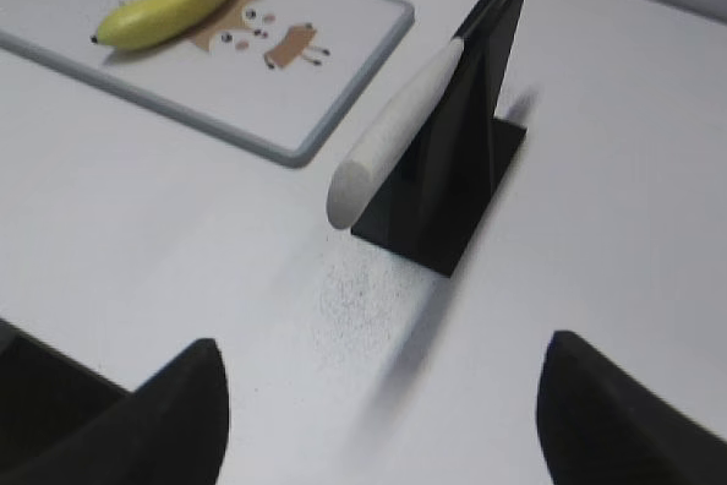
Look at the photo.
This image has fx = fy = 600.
(1) With depth held fixed, what translation aligns the gripper with the board at pixel (264,75)? Give it in mm. Roughly is fine.
Solution: left: 93 / up: 4
(2) how far is the board at pixel (264,75) in front of gripper along the direction its pointing
Give it in mm. Roughly is fine. Number only.
Solution: 417
